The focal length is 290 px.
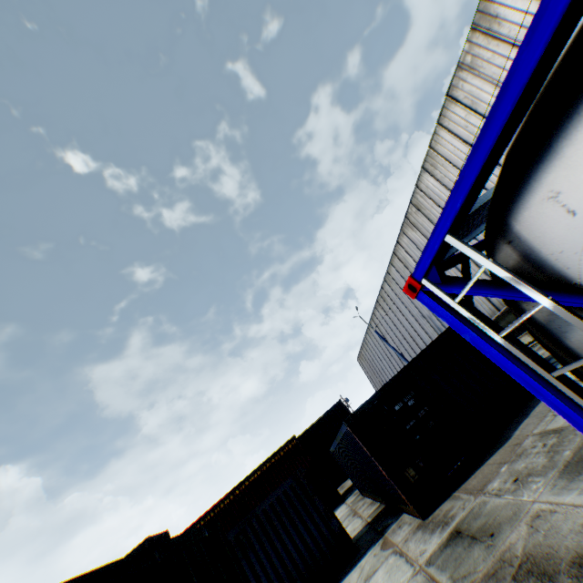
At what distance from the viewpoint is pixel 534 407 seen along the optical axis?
8.03 m

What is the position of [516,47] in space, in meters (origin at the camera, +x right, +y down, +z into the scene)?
(9.31, -10.06, 12.03)

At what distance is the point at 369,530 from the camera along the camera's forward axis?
1054cm

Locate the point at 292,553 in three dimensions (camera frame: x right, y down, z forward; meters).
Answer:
(0.04, 8.61, 9.59)

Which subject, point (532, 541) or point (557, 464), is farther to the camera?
point (557, 464)

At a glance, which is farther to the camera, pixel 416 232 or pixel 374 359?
pixel 374 359

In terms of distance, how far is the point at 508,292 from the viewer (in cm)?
180

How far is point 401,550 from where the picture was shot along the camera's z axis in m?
7.10

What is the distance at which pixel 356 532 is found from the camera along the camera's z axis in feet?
38.4

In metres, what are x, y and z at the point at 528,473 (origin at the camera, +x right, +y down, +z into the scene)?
(4.52, 3.46, 5.55)

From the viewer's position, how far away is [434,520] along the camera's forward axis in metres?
7.06

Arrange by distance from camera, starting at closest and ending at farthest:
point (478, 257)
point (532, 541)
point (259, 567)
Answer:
point (478, 257) < point (532, 541) < point (259, 567)

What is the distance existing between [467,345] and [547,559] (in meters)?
7.02

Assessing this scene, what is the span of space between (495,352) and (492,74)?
55.8ft

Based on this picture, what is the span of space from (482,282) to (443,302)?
0.41m

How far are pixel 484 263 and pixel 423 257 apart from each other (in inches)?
18.5

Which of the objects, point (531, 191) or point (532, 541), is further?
point (532, 541)

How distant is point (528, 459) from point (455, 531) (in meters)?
2.08

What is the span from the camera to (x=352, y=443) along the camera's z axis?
33.7 ft

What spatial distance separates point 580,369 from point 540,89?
5.54ft

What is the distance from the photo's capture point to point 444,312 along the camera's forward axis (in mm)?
2342

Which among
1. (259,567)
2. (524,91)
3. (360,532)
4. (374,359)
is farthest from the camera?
(374,359)

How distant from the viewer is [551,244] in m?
1.55
